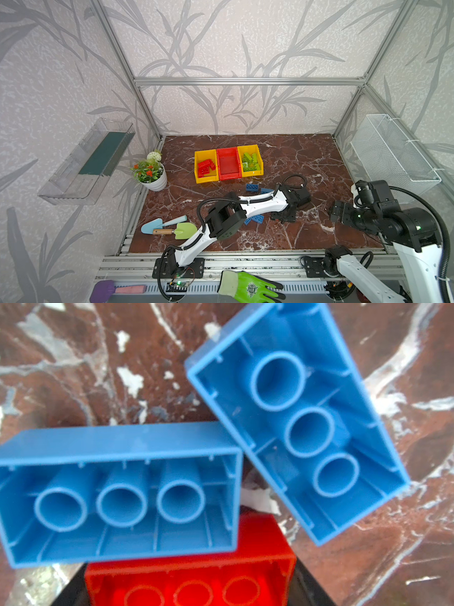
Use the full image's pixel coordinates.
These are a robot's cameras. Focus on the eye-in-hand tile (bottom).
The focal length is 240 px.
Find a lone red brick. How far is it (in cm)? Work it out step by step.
Position in the image: (191, 596)
Opposite edges: (87, 587), (294, 568)
Apparent size = sqrt((294 - 87)^2 + (587 - 568)^2) = 208 px
Physical size: about 6.4 cm
Depth = focal length * physical size / apparent size = 240 * 6.4 / 208 = 7.4 cm
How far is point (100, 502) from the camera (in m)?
0.064
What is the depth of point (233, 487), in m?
0.065
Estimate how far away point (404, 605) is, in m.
0.125
